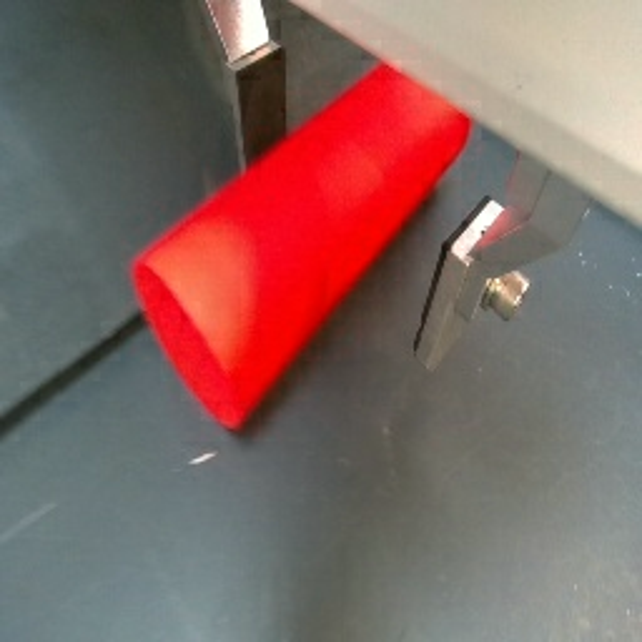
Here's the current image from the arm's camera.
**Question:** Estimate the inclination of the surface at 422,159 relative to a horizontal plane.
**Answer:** Approx. 63 deg

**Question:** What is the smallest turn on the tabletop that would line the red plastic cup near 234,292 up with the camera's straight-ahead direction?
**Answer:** Approx. 40 deg

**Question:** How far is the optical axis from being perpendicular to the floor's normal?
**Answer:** Approx. 51 deg

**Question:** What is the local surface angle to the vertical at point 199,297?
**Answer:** Approx. 63 deg

